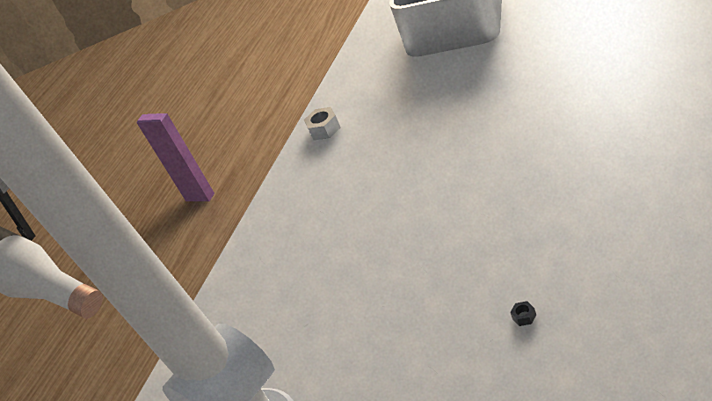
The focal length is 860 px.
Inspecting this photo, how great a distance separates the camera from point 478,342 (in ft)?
2.559

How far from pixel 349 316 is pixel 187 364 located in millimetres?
226

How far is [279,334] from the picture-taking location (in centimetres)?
87.0

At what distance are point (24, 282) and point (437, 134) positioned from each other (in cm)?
48.3

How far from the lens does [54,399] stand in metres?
2.003

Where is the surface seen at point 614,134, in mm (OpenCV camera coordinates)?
(278, -71, 921)

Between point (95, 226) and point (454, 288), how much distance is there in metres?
0.370

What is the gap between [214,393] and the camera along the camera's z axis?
674 mm

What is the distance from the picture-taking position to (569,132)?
0.948m

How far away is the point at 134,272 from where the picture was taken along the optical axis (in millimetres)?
624

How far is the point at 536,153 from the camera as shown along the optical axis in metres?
0.940

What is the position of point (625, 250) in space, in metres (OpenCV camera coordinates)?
(0.251, 0.046, 0.801)

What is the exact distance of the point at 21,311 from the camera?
2290mm

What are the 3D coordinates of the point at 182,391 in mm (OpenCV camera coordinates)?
(-135, 148, 671)

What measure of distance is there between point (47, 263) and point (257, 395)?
0.971 feet

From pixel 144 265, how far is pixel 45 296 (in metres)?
0.284

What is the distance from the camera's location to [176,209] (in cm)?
239.6
